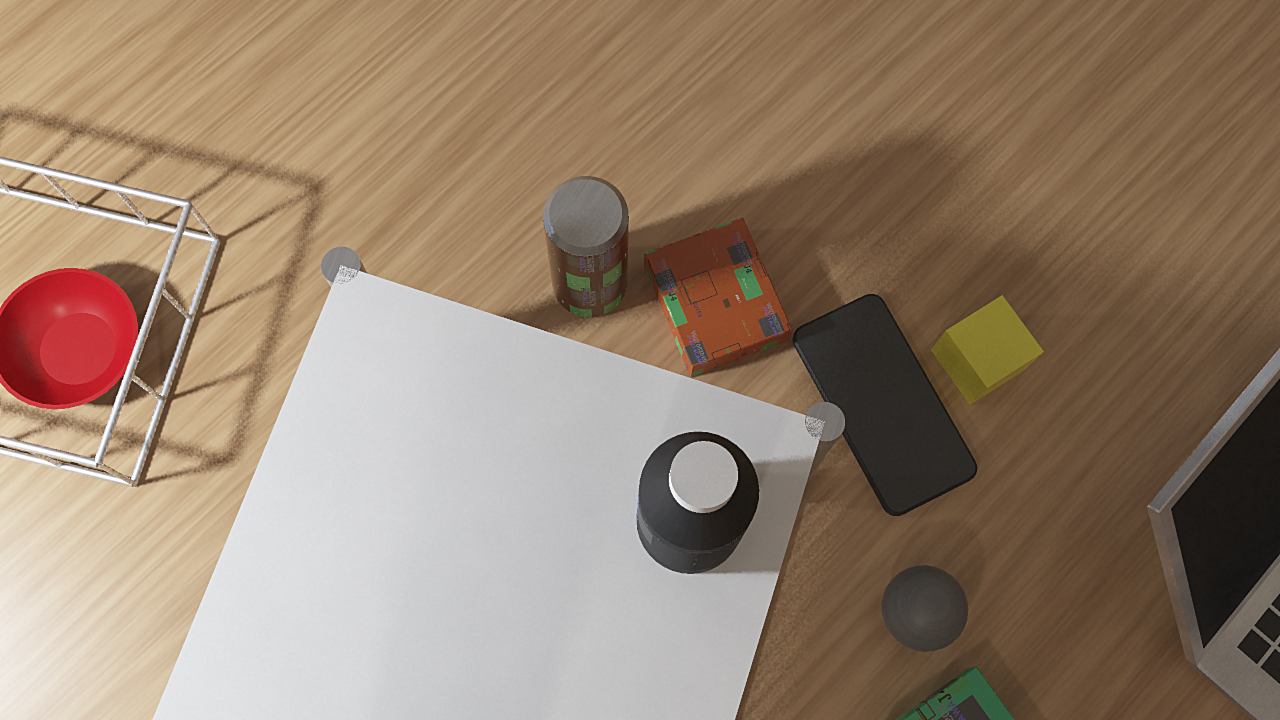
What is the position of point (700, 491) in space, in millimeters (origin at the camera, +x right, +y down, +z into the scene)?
(27, 58, 610)

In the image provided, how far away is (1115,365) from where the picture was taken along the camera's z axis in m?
0.975

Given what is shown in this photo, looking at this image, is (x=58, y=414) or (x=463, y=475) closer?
(x=463, y=475)

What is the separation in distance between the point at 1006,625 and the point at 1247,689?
6.19 inches

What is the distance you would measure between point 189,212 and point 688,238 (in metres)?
0.335

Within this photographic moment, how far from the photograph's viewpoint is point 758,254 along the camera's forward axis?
964mm

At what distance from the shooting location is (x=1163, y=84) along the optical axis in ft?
3.393

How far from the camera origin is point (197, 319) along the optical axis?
973 millimetres

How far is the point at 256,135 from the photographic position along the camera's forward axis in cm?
101.2

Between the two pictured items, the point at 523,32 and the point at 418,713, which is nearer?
the point at 418,713

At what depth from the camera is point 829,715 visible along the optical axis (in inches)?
35.71

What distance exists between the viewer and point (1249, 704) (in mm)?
901

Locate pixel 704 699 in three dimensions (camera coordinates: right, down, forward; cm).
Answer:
(3.3, 17.3, 71.0)

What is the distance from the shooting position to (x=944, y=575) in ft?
2.914

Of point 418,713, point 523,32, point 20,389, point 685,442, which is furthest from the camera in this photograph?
point 523,32

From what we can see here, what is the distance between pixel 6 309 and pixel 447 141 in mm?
323

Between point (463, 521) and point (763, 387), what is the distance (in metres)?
0.301
